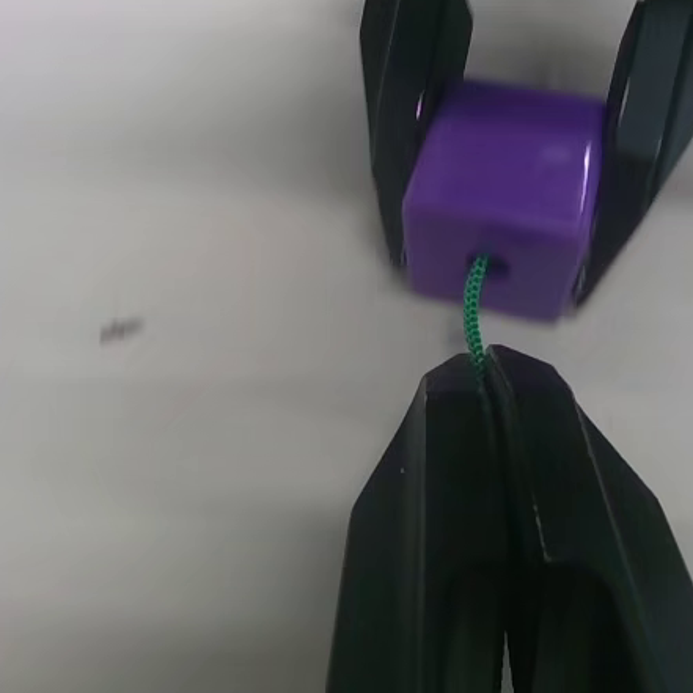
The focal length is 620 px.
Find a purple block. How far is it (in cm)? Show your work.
Location: (506, 200)
Edges: (408, 185), (594, 213)
Size in pixels = sqrt((594 - 408)**2 + (213 - 185)**2) = 188 px
Physical size ~ 3.0 cm
Depth = focal length * physical size / size in pixels = 620 * 3.0 / 188 = 9.9 cm
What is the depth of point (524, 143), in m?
0.103
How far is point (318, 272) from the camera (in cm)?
12.2
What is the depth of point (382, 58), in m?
0.103
